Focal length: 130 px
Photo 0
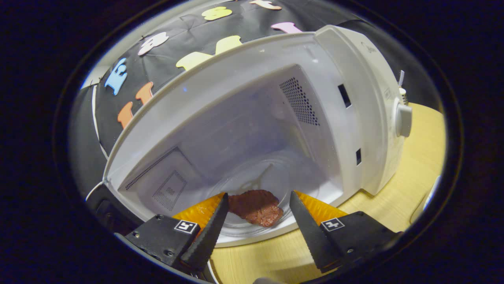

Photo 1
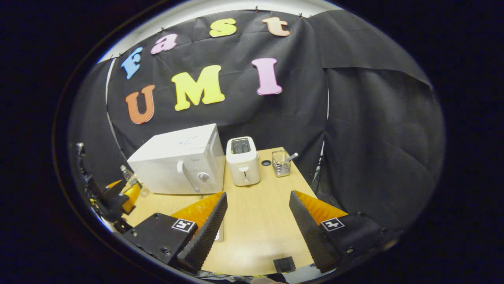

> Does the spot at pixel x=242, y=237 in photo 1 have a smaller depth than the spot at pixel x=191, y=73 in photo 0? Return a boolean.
false
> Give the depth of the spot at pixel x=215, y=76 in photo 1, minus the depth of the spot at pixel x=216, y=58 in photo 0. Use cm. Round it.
63cm
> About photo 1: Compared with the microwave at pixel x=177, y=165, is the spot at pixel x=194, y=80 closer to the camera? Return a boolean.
false
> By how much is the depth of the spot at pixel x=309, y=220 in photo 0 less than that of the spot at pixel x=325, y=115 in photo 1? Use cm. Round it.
79cm
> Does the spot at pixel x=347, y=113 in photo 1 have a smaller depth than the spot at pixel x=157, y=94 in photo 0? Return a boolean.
false
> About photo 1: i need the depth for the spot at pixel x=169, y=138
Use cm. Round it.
around 52cm
